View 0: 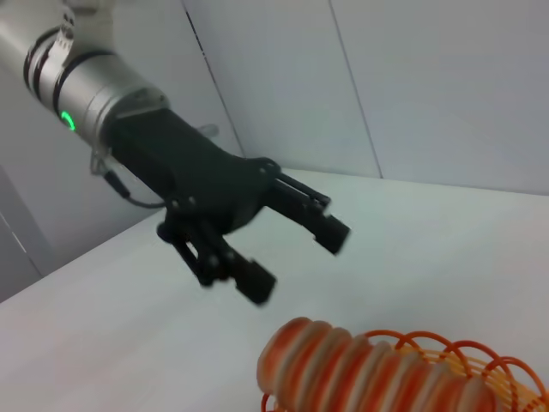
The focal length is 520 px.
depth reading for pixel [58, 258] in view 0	0.978 meters
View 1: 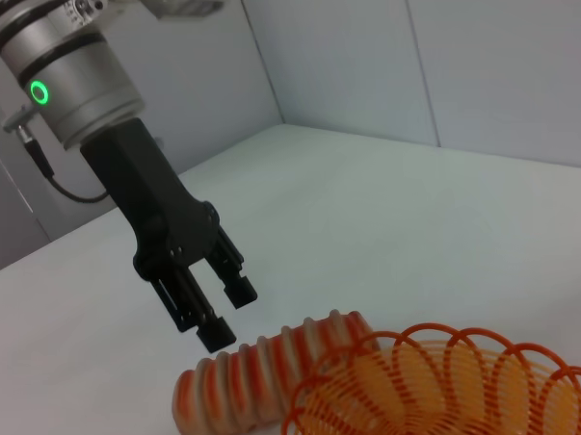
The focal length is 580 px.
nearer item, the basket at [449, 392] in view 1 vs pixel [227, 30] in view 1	the basket at [449, 392] in view 1
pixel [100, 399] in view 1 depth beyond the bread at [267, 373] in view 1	0.110 meters
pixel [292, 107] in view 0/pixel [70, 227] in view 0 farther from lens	pixel [70, 227] in view 0
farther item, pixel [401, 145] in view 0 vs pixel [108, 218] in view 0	pixel [108, 218] in view 0
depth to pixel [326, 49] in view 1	0.824 meters
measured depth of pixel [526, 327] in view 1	0.388 meters
